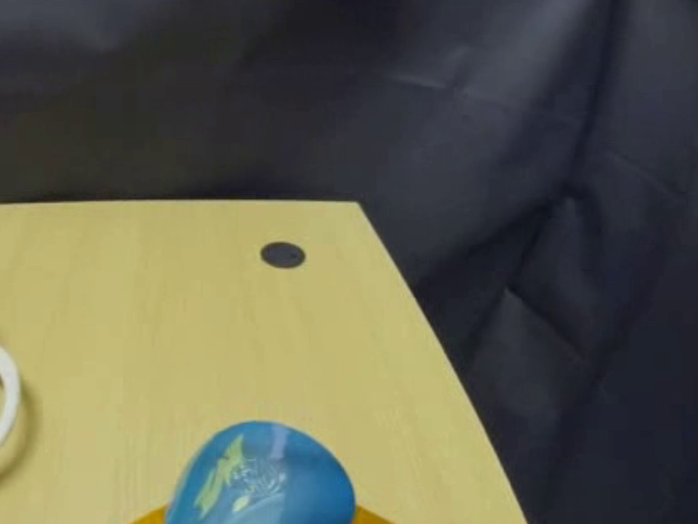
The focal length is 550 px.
How long would a straight line from pixel column 625, row 418 to pixel column 181, row 155 be? Give it in inches.
Approximately 33.6in.
How long would a straight line from pixel column 637, row 14 to pixel column 95, row 60 be? Give it in inches.
Approximately 31.5in.
How long would a straight line from pixel column 369, row 285 to pixel column 128, row 95 be? Give it in inches.
Approximately 15.3in.
Please report the distance between the lens and pixel column 625, row 418. Give it in inches.
Approximately 31.0in.
I want to know how far pixel column 369, row 285 is from the camera. Give it in inches.
Approximately 23.3in.
Please compare pixel column 637, row 14 and pixel column 95, row 60 and say which is nearer to the camera.
Pixel column 95, row 60.
Judge whether pixel column 128, row 95 lies more than 40in away from the camera.
No.
